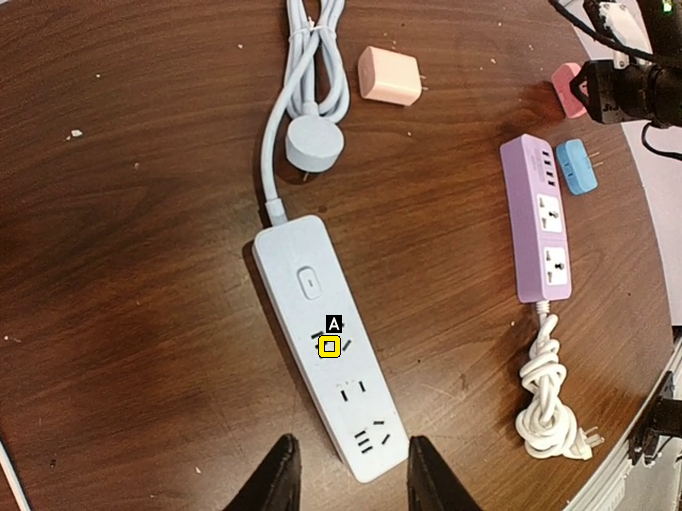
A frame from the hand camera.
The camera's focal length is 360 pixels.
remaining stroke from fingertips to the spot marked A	106 mm.
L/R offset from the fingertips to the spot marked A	Left by 14 mm.
